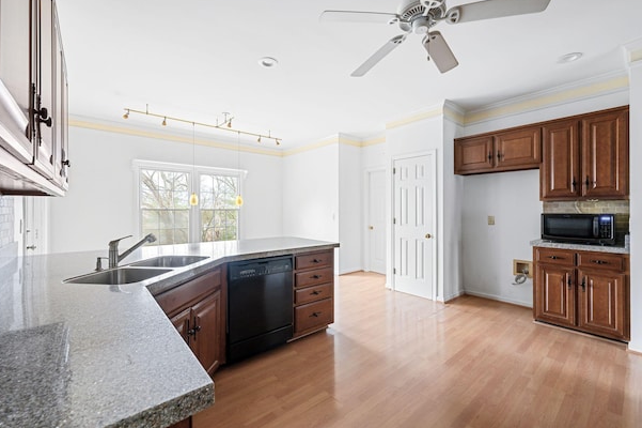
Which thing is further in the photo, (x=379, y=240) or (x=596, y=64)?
(x=379, y=240)

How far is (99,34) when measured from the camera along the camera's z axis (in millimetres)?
2429

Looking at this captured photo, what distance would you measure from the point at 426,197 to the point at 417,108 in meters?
1.23

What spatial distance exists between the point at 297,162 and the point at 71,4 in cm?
461

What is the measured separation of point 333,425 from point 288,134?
15.5ft

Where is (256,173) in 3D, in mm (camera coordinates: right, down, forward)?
(-1359, -850, 6399)

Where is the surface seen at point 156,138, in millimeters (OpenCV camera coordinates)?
(-2792, -1279, 5103)

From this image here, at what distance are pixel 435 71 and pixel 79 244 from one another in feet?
17.1

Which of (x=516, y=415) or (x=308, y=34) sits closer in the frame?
(x=516, y=415)

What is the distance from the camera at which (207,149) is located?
18.7 ft

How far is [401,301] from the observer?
4.08m

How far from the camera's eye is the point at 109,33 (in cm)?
241

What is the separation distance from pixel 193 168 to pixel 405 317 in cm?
433

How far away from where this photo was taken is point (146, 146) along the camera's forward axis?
502 cm

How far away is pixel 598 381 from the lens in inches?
86.4

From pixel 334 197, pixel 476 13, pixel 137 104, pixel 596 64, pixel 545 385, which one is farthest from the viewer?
pixel 334 197

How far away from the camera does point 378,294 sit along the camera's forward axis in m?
4.38

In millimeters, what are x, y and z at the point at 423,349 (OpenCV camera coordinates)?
(903, 1191, 2699)

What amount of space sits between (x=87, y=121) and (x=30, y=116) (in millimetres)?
4636

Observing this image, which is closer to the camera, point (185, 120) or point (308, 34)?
point (308, 34)

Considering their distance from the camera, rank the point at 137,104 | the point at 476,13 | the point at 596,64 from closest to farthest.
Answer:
the point at 476,13, the point at 596,64, the point at 137,104

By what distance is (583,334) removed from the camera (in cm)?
299

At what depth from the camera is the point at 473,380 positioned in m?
2.21
